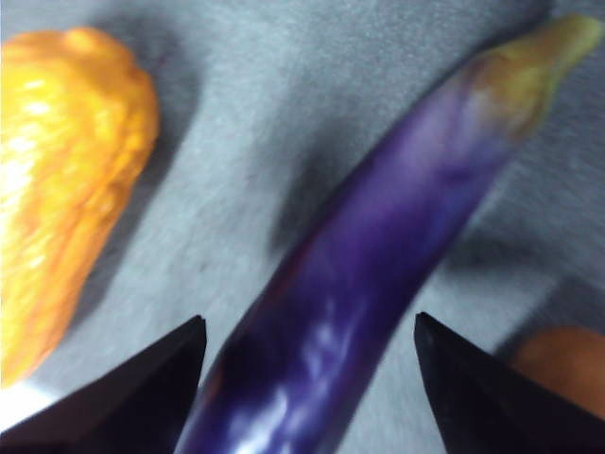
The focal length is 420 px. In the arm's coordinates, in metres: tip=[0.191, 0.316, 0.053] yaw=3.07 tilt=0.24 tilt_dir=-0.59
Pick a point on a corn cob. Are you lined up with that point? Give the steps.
Corn cob: at (57, 189)
Spot straight below the gripper: (313, 328)
Gap right in the picture ~ -0.073 m
Gap up in the picture ~ 0.038 m
Picture right, in the arm's axes = (cos(yaw), sin(yaw)) = (cos(3.07), sin(3.07)) = (-0.997, 0.072)
Picture up, in the arm's axes = (-sin(yaw), cos(yaw)) = (-0.072, -0.997)
Move = gap right * picture right + gap up * picture up = -0.073 * (-0.997, 0.072) + 0.038 * (-0.072, -0.997) = (0.070, -0.043) m
Goal = tip + move = (0.191, 0.316) + (0.070, -0.043) = (0.261, 0.273) m
Length of the move = sqrt(0.070**2 + (-0.043)**2) = 0.082 m
Lined up (within 0.02 m)? 0.082 >= 0.02, so no
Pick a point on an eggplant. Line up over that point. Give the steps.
Eggplant: at (378, 274)
Spot straight below the gripper: (313, 328)
Gap right in the picture ~ 0.018 m
Gap up in the picture ~ 0.017 m
Picture right, in the arm's axes = (cos(yaw), sin(yaw)) = (cos(3.07), sin(3.07)) = (-0.997, 0.072)
Picture up, in the arm's axes = (-sin(yaw), cos(yaw)) = (-0.072, -0.997)
Move = gap right * picture right + gap up * picture up = 0.018 * (-0.997, 0.072) + 0.017 * (-0.072, -0.997) = (-0.019, -0.016) m
Goal = tip + move = (0.191, 0.316) + (-0.019, -0.016) = (0.172, 0.300) m
Length of the move = sqrt((-0.019)**2 + (-0.016)**2) = 0.025 m
Lined up to begin with (within 0.02 m)? 0.025 >= 0.02, so no
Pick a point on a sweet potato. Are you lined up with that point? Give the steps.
Sweet potato: at (558, 363)
Spot straight below the gripper: (313, 328)
Gap right in the picture ~ 0.068 m
Gap up in the picture ~ -0.007 m
Picture right, in the arm's axes = (cos(yaw), sin(yaw)) = (cos(3.07), sin(3.07)) = (-0.997, 0.072)
Picture up, in the arm's axes = (-sin(yaw), cos(yaw)) = (-0.072, -0.997)
Move = gap right * picture right + gap up * picture up = 0.068 * (-0.997, 0.072) + (-0.007) * (-0.072, -0.997) = (-0.067, 0.012) m
Goal = tip + move = (0.191, 0.316) + (-0.067, 0.012) = (0.124, 0.328) m
Length of the move = sqrt((-0.067)**2 + 0.012**2) = 0.068 m
Lined up (within 0.02 m)? 0.068 >= 0.02, so no
